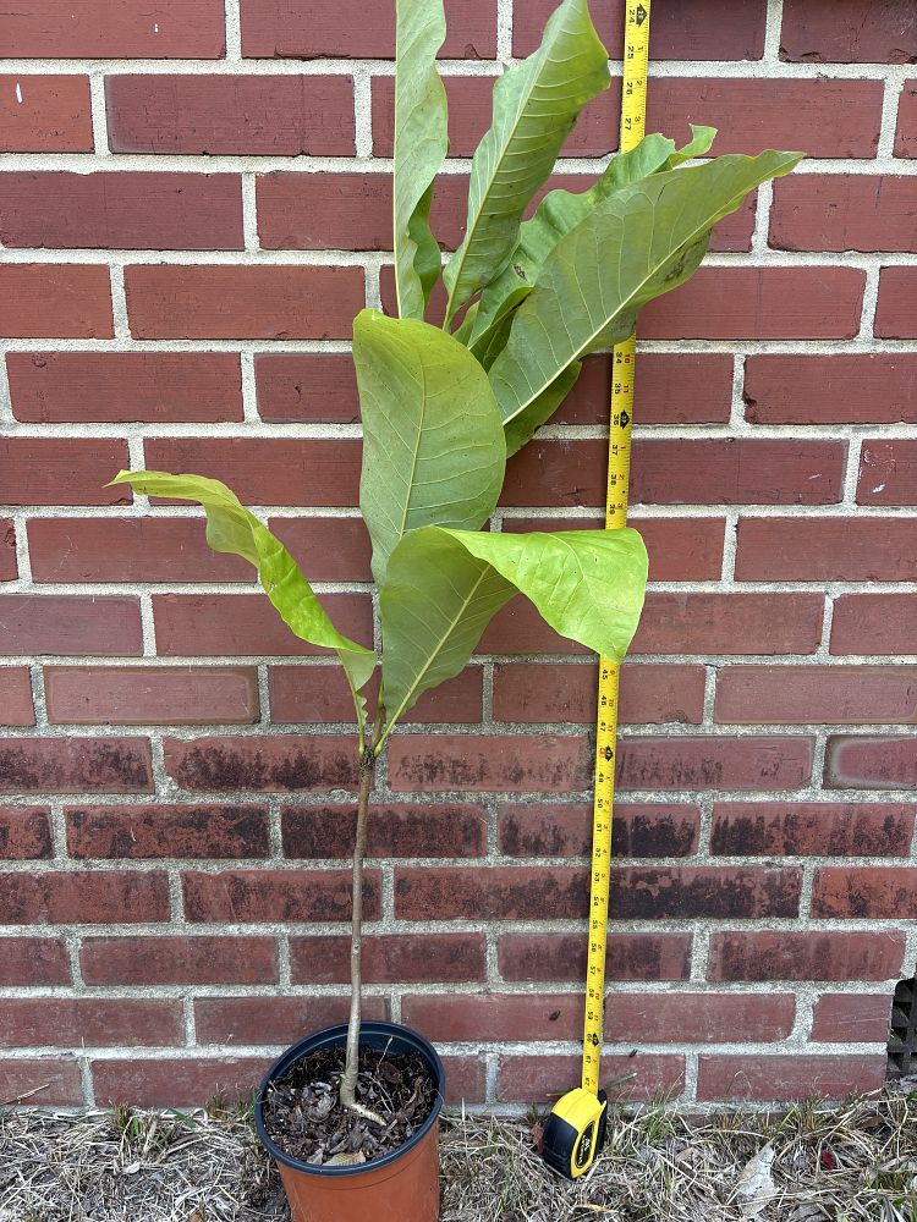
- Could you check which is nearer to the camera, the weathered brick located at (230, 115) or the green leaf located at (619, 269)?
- The green leaf
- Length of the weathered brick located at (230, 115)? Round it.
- 21cm
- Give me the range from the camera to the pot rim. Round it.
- 118cm
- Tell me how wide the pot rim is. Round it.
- 18cm
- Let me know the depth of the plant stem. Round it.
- 109cm
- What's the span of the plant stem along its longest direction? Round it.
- 35cm
